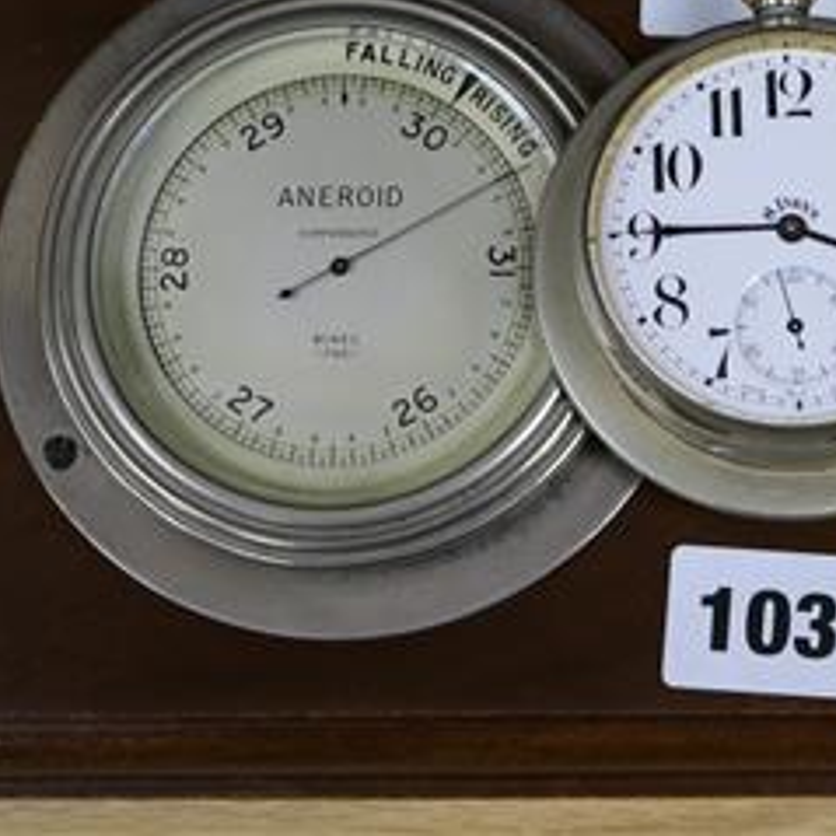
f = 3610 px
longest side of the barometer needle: 4.6 centimeters
